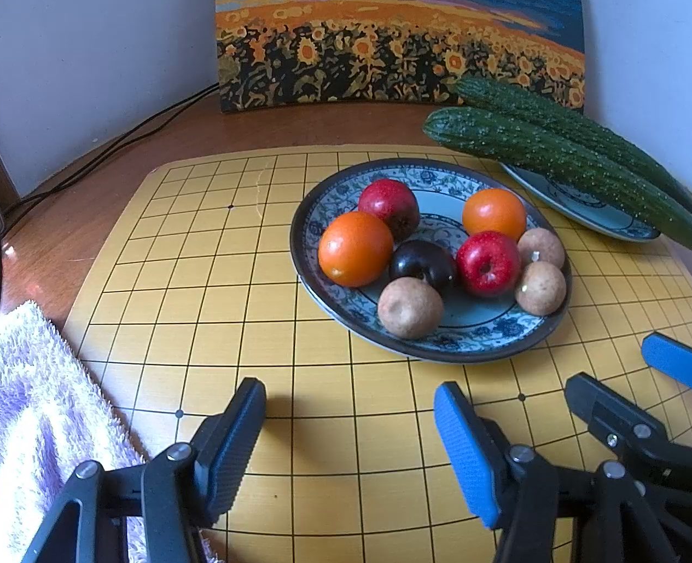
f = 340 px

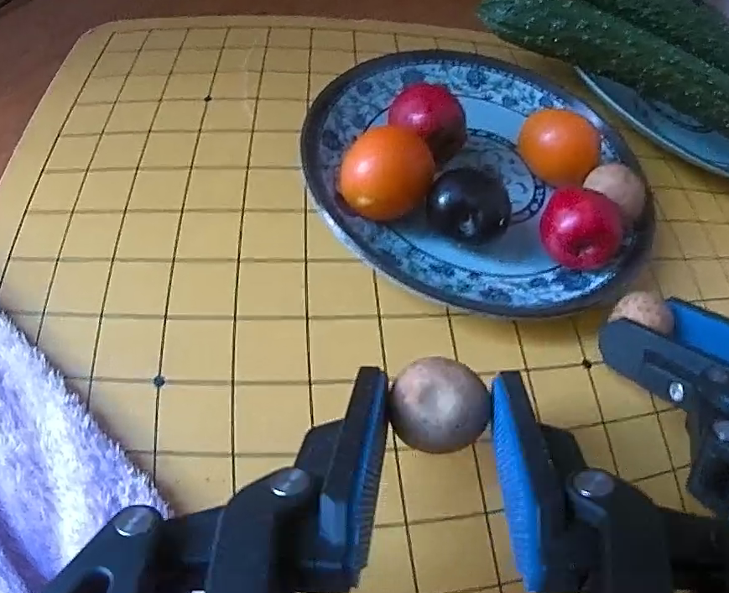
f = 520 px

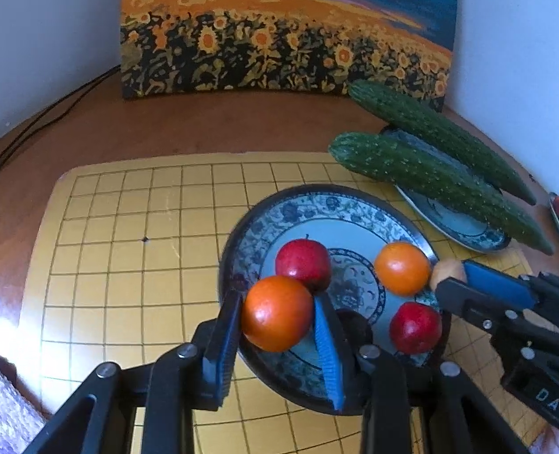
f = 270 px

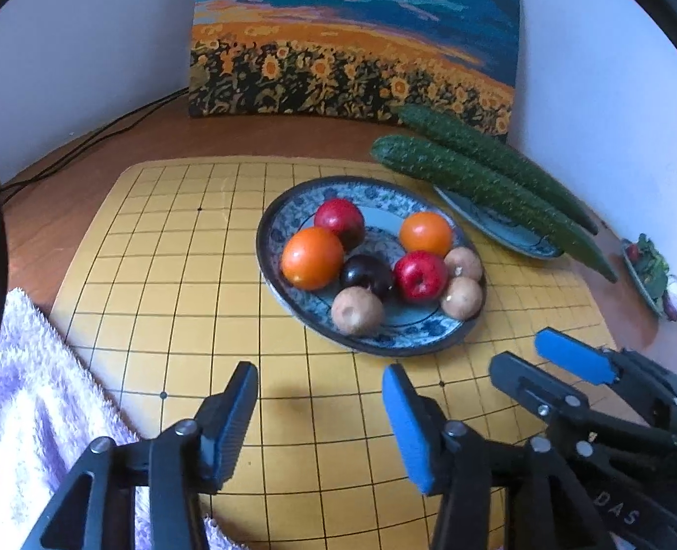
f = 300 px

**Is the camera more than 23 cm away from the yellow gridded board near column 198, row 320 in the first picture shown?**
No.

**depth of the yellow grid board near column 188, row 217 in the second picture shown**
18.2 cm.

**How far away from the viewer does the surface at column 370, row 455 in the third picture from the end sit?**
9.3 cm.

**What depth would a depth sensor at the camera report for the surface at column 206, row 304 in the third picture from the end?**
16.4 cm.

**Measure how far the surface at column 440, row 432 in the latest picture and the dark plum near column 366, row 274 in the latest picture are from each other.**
9.0 cm.

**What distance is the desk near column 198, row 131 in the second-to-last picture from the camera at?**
23.7 cm.

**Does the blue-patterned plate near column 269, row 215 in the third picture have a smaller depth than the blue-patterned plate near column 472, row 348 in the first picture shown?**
No.

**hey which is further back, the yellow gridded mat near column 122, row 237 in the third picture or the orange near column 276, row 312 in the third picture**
The yellow gridded mat.

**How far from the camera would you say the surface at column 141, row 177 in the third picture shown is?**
18.8 cm.

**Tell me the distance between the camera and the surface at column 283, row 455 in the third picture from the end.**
14.2 cm.

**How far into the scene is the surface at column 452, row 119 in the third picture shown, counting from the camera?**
39.9 cm.

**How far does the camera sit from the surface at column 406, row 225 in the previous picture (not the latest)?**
18.4 cm.

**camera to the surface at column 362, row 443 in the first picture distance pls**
11.1 cm.

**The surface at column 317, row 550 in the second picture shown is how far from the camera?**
7.4 cm.

